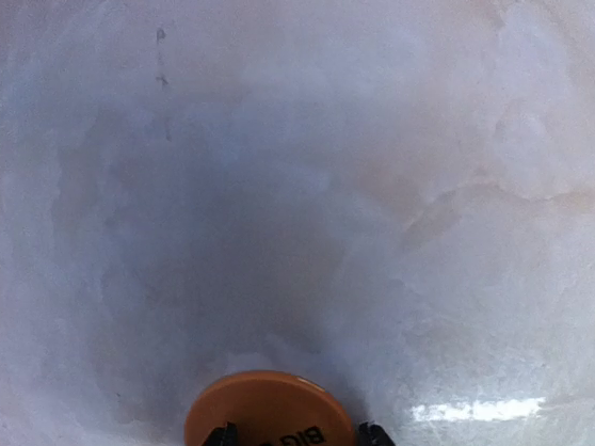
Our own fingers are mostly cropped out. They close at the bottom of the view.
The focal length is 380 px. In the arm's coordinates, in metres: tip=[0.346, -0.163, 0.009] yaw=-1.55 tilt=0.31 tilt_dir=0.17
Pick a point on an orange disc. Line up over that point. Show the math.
Orange disc: at (296, 432)
Where the gripper would land: (296, 443)
Error right in the image ≈ 0.000 m
Error up in the image ≈ 0.005 m
Image right, in the arm's axes = (cos(yaw), sin(yaw)) = (cos(-1.55), sin(-1.55)) = (0.021, -1.000)
Image up, in the arm's axes = (-sin(yaw), cos(yaw)) = (1.000, 0.021)
Move = error right * image right + error up * image up = 0.000 * (0.021, -1.000) + 0.005 * (1.000, 0.021) = (0.005, 0.000) m
Goal = tip + move = (0.346, -0.163) + (0.005, 0.000) = (0.351, -0.163) m
Length of the move = sqrt(0.005^2 + 0.000^2) = 0.005 m
Lined up to begin with (within 0.02 m)? 0.005 < 0.02, so yes
